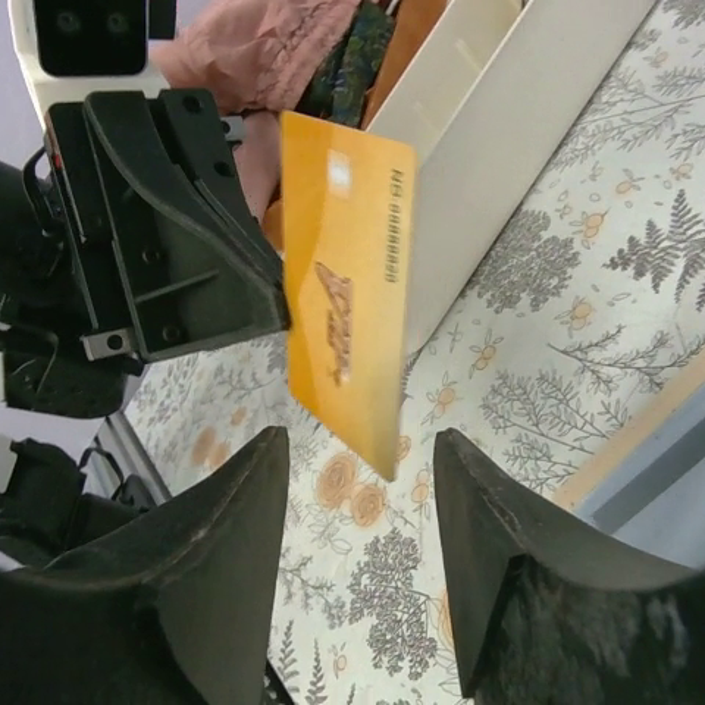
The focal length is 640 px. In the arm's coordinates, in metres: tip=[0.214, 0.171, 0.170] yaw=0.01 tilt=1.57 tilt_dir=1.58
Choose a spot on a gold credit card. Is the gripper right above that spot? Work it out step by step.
Gold credit card: pixel (347, 169)
Going straight down, the gripper lands at: (396, 456)
Offset right in the picture ~ 0.028 m (as if seen from straight overhead; perspective puts the point's pixel left of the landing spot)
Offset up in the picture ~ 0.044 m
Picture right, in the arm's axes = (cos(yaw), sin(yaw)) = (cos(0.01), sin(0.01)) = (1.000, 0.010)
Picture up, in the arm's axes = (-sin(yaw), cos(yaw)) = (-0.010, 1.000)
Move = offset right * picture right + offset up * picture up = 0.028 * (1.000, 0.010) + 0.044 * (-0.010, 1.000) = (0.028, 0.044) m
Goal = tip + move = (0.214, 0.171) + (0.028, 0.044) = (0.242, 0.215) m
Distance to move = sqrt(0.028**2 + 0.044**2) = 0.052 m
Lined up (within 0.02 m)? 0.052 >= 0.02, so no
